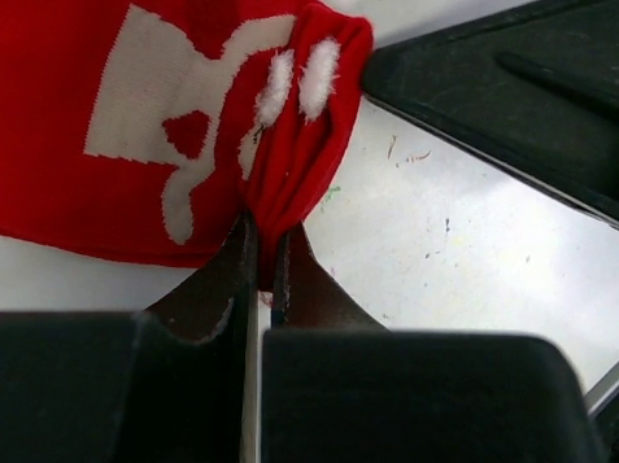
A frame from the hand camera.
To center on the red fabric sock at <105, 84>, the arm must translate left.
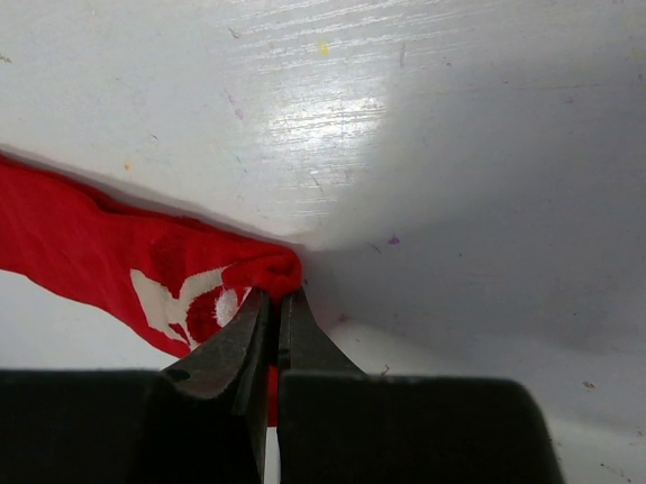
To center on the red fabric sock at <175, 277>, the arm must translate left.
